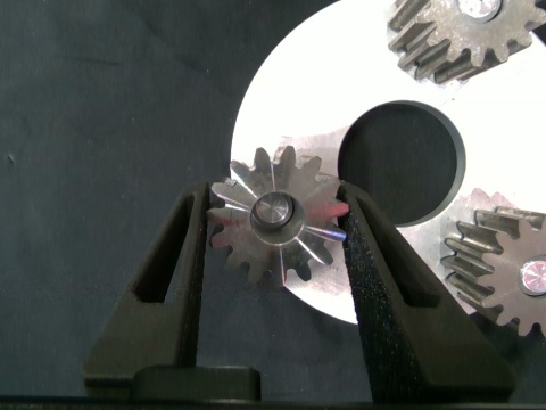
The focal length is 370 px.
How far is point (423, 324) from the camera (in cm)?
7.3
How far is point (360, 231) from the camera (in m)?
0.099
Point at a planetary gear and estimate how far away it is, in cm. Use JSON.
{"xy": [278, 214], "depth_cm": 11.5}
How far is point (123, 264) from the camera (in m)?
0.169
